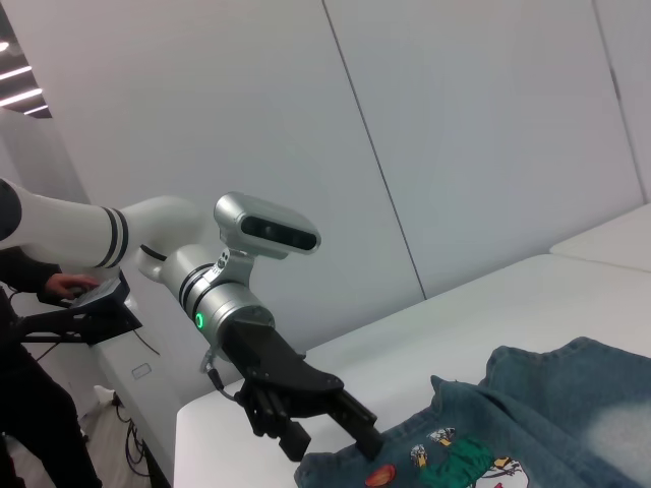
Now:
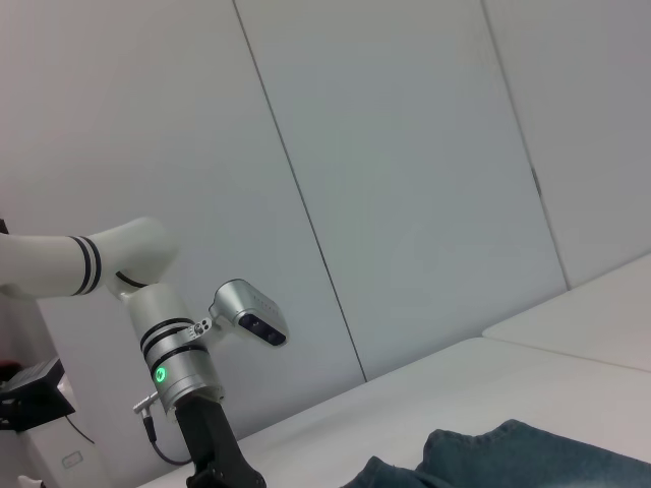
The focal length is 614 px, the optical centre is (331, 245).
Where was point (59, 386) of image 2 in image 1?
[126, 302]
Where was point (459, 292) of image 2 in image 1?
[525, 207]
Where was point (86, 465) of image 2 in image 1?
[155, 376]
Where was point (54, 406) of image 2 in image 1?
[122, 320]
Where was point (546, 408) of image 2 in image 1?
[620, 325]
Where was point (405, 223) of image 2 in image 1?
[468, 134]
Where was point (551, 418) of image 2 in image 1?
[625, 335]
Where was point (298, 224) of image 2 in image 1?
[354, 137]
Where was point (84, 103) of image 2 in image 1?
[132, 13]
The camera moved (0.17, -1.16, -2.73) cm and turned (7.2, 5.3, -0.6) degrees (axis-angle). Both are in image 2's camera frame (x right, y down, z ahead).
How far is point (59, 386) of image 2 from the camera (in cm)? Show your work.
In image 1: (126, 302)
Lens distortion: small
Corrected for the turn = (126, 302) rotated by (-7.2, -5.3, 0.6) degrees = (55, 382)
Disparity in x = 55 - 59 = -4 px, too small to triangulate
Estimated depth ≈ 105.5 cm
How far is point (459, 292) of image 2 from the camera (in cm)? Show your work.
In image 1: (525, 207)
Lens distortion: small
Corrected for the turn = (525, 207) rotated by (-7.2, -5.3, 0.6) degrees = (464, 286)
Disparity in y = 286 - 292 = -6 px, too small to triangulate
Estimated depth ≈ 100.7 cm
